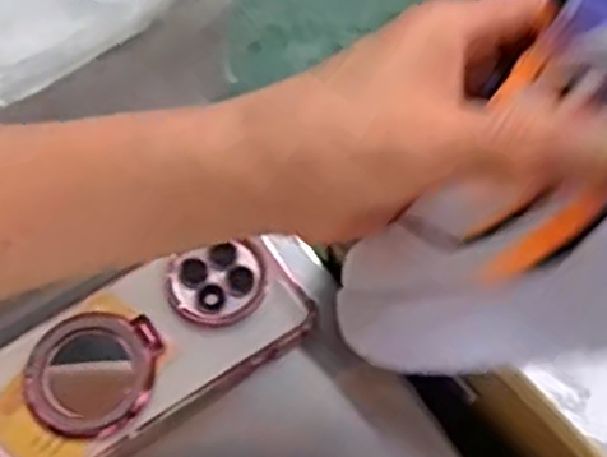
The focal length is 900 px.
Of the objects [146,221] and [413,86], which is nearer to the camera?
[413,86]

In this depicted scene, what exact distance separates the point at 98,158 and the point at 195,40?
0.19 m

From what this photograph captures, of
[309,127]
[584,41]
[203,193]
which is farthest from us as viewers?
[203,193]

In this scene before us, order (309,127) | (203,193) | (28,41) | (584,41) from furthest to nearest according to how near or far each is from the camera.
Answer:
(28,41)
(203,193)
(309,127)
(584,41)

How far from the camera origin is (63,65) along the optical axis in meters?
0.41

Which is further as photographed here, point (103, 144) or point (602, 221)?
point (103, 144)

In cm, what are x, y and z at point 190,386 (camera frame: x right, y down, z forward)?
(-5.4, 7.6, 44.4)

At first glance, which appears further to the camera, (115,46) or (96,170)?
(115,46)

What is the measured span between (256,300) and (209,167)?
19.7cm

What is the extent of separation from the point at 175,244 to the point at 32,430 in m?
0.19

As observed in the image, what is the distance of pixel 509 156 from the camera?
0.23 meters

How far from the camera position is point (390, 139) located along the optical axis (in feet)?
0.80

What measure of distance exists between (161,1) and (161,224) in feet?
0.54

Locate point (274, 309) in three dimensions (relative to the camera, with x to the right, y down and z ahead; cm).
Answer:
(-1.4, 4.1, 45.7)

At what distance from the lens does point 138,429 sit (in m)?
0.44

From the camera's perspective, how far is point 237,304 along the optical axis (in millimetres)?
459

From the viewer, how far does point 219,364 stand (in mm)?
449

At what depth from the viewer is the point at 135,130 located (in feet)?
0.89

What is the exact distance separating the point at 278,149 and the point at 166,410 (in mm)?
223

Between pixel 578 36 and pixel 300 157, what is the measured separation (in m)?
0.08

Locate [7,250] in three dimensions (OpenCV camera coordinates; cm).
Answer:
(-9.2, 0.7, 29.2)

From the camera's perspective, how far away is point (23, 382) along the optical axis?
0.45 m

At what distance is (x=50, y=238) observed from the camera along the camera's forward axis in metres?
0.29
